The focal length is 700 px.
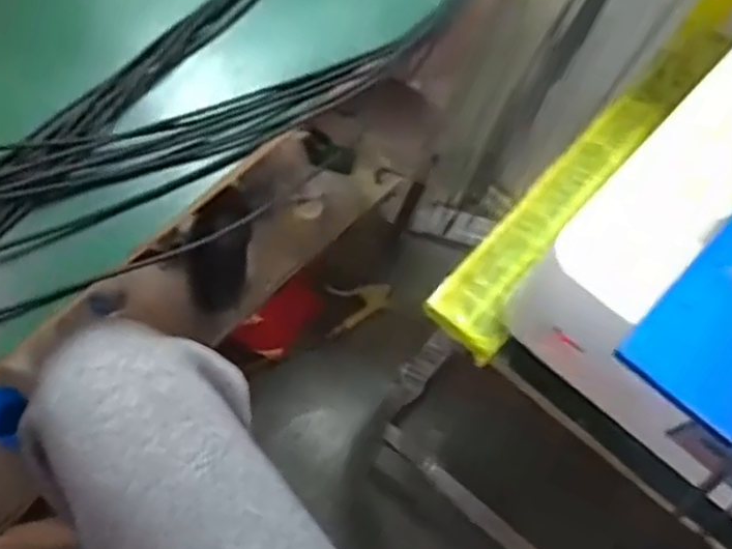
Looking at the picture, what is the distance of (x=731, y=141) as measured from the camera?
0.63 meters

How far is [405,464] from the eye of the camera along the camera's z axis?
106.5 centimetres

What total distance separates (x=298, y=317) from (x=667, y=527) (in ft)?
2.17

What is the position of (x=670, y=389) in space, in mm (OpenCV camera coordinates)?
(204, 83, 517)

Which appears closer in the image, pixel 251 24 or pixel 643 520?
pixel 251 24

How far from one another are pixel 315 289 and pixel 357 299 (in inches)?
3.12

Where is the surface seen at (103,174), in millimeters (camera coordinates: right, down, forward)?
(-187, -70, 482)

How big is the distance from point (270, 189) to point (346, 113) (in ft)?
0.63

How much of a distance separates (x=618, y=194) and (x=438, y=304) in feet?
0.58

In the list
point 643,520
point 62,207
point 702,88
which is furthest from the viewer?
point 643,520

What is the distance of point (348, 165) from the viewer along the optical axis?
3.436 feet

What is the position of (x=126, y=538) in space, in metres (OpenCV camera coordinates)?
(-0.159, 0.176, 0.426)

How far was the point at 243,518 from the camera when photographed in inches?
17.22

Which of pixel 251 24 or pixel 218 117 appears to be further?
pixel 251 24

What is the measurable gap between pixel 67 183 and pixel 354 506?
78.2cm

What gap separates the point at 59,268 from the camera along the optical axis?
0.45 meters

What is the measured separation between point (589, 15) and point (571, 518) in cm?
64.1

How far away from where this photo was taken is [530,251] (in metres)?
0.73

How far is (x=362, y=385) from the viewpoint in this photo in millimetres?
1257

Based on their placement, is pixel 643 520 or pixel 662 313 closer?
pixel 662 313

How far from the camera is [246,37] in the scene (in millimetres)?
571

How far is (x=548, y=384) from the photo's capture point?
0.68 metres

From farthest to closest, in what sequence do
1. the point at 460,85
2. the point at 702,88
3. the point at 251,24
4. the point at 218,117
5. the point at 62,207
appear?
the point at 460,85, the point at 702,88, the point at 251,24, the point at 218,117, the point at 62,207
